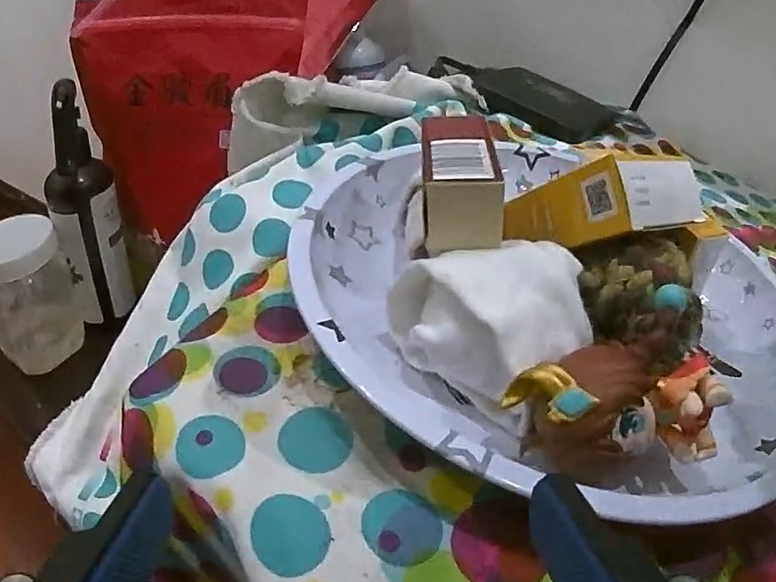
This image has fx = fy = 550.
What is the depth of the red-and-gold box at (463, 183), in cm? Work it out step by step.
Physical size ≈ 2.9 cm
Edges: (421, 185), (504, 182)
Size in the image = √((504 - 421)² + (185 - 182)²) = 83 px
Distance from the camera = focal length · physical size / size in the image = 550 · 2.9 / 83 = 19.2 cm
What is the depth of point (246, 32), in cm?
32.7
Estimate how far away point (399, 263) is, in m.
0.255
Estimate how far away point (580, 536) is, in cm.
8.7
